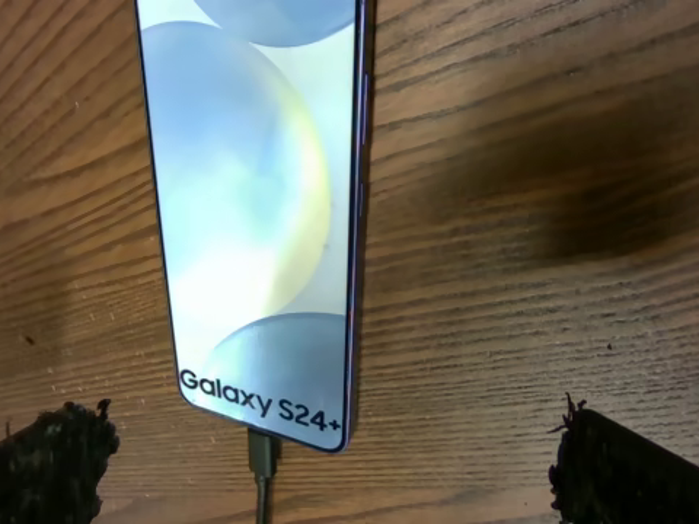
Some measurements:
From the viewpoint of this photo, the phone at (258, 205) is 147 mm away.
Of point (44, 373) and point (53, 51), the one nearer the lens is point (53, 51).
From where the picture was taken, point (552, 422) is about 146 mm away.
